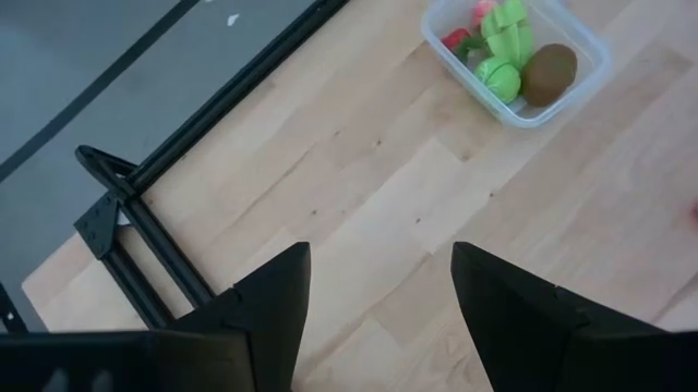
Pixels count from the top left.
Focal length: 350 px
What is the lateral distance, with direction, from the gripper tips to the brown kiwi seen at x=548, y=72 (centimeters)? Leave out the unit. Count right as positive.
18.6
What is the lateral distance, with direction, from the gripper tips to the red strawberry seen at x=456, y=40 (centimeters)? Leave out the unit. Positive means right.
10.6
What is the lateral distance, with direction, from the gripper tips to the tupperware seen at x=513, y=60 (centimeters)? Leave out the unit. Positive means right.
15.9
